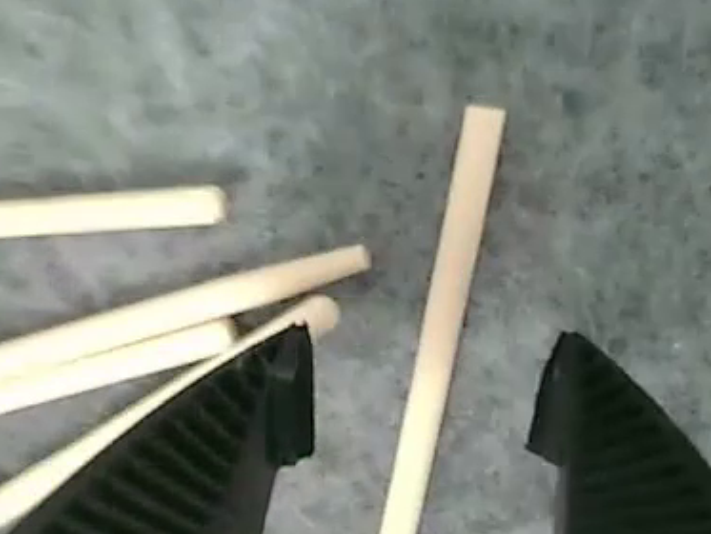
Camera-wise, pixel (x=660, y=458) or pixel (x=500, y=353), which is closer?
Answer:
Pixel (x=660, y=458)
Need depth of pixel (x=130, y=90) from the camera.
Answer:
About 5.1 in
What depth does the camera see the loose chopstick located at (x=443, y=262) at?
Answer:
About 5.0 in
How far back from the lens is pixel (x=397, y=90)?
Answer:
About 4.9 in
